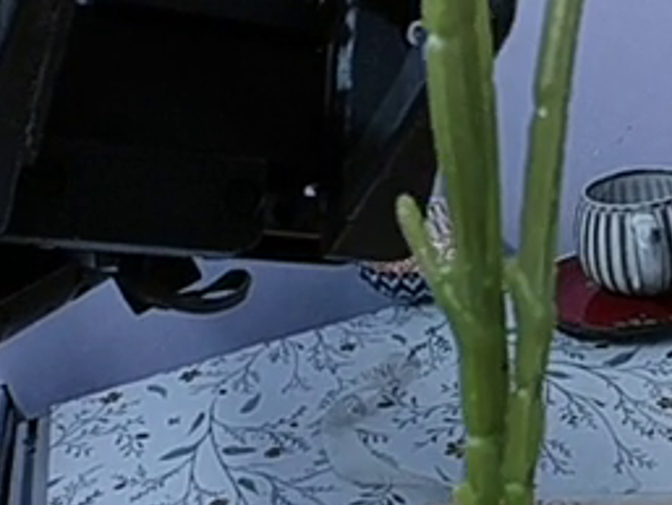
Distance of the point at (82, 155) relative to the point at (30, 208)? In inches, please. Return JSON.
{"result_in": 0.6}
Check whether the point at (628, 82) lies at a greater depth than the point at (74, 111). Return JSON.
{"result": true}
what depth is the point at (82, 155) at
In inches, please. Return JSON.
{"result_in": 6.6}
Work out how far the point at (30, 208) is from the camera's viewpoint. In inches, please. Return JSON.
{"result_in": 6.4}
